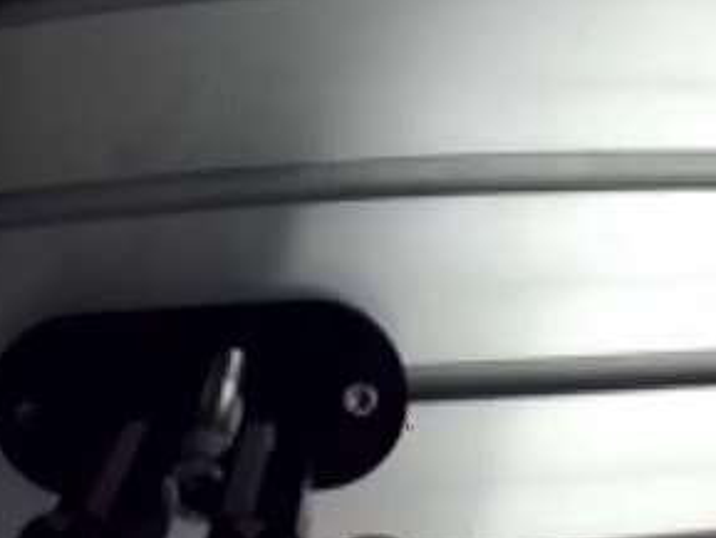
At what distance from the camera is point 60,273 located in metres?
0.228

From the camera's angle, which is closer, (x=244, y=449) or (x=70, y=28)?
(x=244, y=449)

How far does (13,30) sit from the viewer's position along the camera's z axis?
218 millimetres

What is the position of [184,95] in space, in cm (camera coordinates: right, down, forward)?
(-4.1, -4.1, 22.0)

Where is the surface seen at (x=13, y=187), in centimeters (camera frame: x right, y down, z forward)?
(-8.5, -2.1, 22.4)

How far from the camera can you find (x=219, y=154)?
0.222 meters

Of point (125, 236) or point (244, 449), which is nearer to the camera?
point (244, 449)

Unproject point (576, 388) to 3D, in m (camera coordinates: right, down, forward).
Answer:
(0.054, 0.029, 0.232)

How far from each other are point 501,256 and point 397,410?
0.044m

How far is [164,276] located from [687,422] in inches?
5.36

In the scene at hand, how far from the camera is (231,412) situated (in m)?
0.188

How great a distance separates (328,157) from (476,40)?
4.4 centimetres

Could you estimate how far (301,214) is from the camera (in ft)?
0.736

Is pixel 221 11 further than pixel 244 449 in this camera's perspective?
Yes

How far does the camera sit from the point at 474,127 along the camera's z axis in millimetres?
220

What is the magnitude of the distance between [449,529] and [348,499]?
0.027 metres

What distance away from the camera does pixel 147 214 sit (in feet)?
0.741

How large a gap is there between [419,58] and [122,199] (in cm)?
8.0

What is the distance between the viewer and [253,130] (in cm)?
22.1

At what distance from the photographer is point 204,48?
21.9cm

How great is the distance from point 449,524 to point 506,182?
8.7 cm

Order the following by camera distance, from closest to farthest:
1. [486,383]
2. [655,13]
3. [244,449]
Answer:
[244,449] → [655,13] → [486,383]

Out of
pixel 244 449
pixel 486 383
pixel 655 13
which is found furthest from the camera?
pixel 486 383
